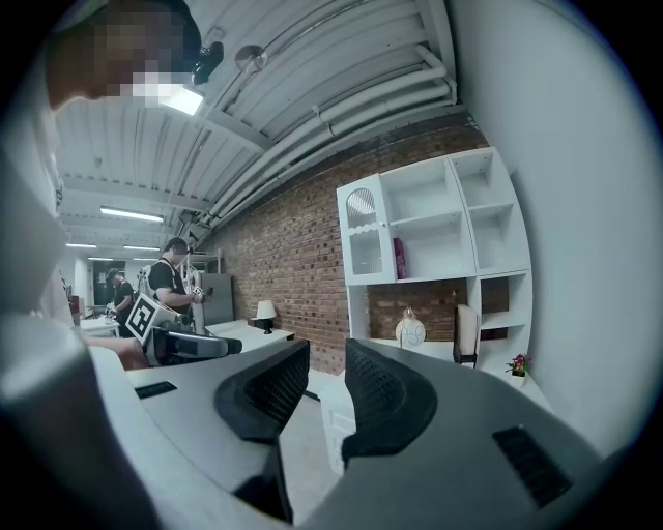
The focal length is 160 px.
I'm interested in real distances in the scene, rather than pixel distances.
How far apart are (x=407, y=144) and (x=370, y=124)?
0.363 metres

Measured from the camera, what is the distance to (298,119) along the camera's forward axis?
4.259 ft

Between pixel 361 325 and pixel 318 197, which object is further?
pixel 318 197

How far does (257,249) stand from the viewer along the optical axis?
209.0 centimetres

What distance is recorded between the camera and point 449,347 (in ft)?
2.555

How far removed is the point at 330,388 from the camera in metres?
0.679

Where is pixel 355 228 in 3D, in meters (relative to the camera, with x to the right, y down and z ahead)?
(0.172, -0.216, 0.935)

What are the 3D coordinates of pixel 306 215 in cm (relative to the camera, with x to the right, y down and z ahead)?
(-23.1, -50.8, 161.3)

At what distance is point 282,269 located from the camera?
5.846 feet

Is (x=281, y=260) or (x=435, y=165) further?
(x=281, y=260)

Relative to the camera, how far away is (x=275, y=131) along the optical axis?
56.09 inches

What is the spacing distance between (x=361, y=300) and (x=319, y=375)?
0.984m

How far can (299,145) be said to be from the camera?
1.307 meters

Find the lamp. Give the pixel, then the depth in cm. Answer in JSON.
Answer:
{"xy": [266, 311], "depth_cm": 162.5}

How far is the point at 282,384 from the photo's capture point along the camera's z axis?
68 mm

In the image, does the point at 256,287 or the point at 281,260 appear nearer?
the point at 281,260

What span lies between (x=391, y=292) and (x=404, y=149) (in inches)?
46.73

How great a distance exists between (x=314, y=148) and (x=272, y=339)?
6.611 feet
